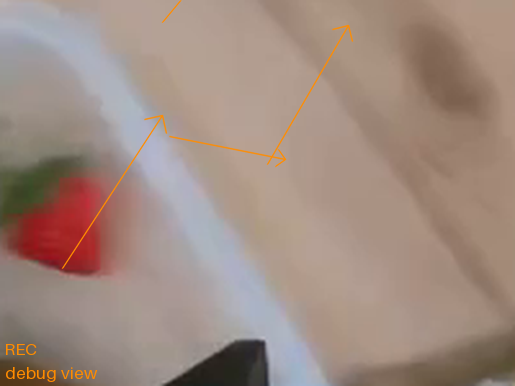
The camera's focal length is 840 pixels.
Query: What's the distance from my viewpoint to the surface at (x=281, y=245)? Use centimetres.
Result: About 26.9 cm
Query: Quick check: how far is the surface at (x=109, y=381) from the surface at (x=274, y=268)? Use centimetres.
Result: About 6.5 cm
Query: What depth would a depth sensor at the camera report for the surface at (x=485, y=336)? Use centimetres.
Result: About 26.1 cm
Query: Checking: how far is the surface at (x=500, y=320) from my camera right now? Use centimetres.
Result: About 26.0 cm
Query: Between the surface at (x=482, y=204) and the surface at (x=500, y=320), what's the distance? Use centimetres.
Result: About 3.8 cm
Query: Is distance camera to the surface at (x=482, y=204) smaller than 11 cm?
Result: No
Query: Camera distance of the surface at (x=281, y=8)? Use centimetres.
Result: About 26.4 cm
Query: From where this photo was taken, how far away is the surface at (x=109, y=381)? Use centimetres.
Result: About 27.8 cm
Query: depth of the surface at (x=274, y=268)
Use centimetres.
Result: About 27.0 cm
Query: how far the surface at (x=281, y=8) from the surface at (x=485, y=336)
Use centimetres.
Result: About 12.2 cm
